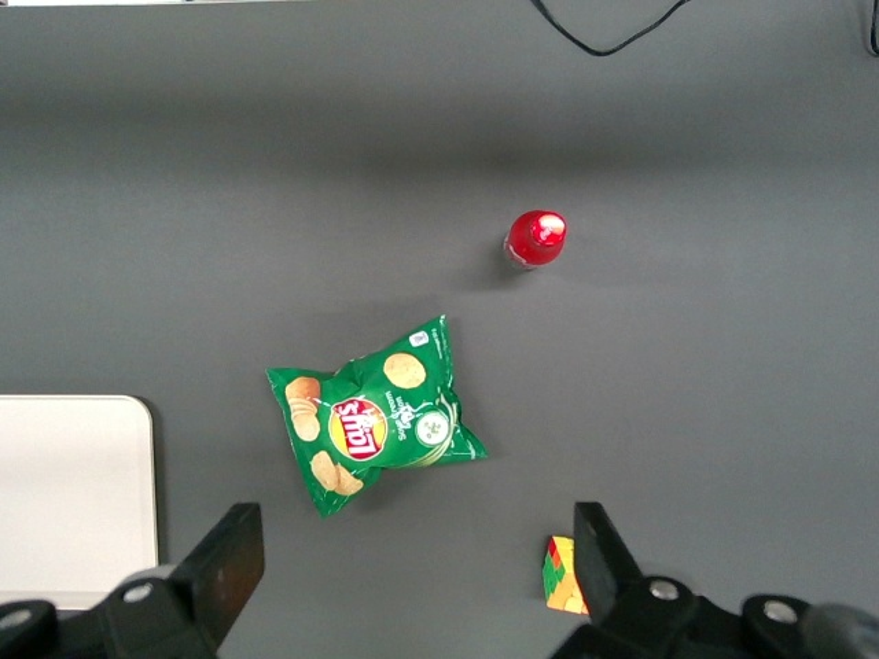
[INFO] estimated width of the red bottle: 5 cm.
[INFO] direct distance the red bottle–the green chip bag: 23 cm.
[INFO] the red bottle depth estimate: 46 cm.
